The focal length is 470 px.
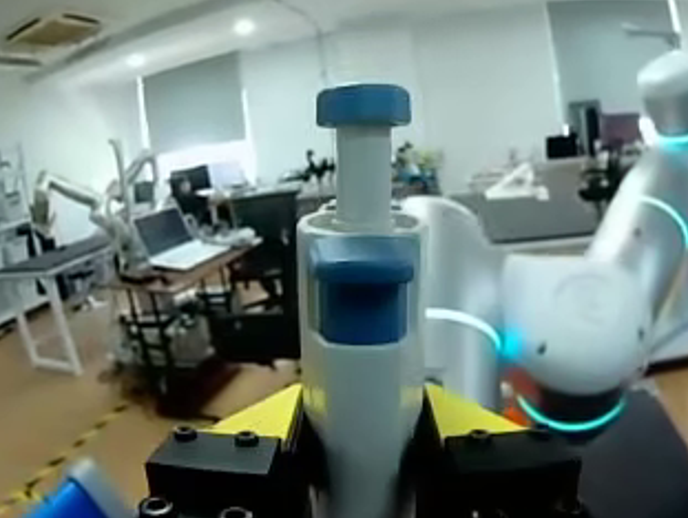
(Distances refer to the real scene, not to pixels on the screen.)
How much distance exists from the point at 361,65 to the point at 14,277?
4108 millimetres

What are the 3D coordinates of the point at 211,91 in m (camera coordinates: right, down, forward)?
(-1.674, -2.054, 5.443)

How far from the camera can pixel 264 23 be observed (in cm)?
426.5

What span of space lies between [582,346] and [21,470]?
2.435 metres

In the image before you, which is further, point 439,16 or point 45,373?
point 439,16

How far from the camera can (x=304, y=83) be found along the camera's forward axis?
5.191 metres

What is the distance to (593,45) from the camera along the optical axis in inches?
172.61

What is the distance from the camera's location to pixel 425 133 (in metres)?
5.005

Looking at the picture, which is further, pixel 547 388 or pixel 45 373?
pixel 45 373

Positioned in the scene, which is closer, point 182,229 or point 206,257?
point 206,257

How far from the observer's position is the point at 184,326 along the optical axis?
259.6cm

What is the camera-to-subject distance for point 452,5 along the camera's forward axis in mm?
4479

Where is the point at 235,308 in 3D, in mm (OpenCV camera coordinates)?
(-641, 302, 2736)

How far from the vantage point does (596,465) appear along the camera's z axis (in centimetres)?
52.4

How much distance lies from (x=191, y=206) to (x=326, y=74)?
7.160ft

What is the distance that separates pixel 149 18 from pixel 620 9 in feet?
16.744

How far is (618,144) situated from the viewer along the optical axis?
4.362 meters

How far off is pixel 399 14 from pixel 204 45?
2.212 metres

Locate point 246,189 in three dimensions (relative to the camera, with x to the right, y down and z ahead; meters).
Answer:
(-1.164, -0.819, 5.493)

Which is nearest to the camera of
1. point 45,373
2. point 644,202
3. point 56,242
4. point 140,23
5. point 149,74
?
point 644,202

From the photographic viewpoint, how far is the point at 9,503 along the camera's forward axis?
1.454 metres

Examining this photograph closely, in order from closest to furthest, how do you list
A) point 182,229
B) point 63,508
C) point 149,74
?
point 63,508 < point 182,229 < point 149,74

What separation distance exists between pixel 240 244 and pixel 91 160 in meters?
3.950
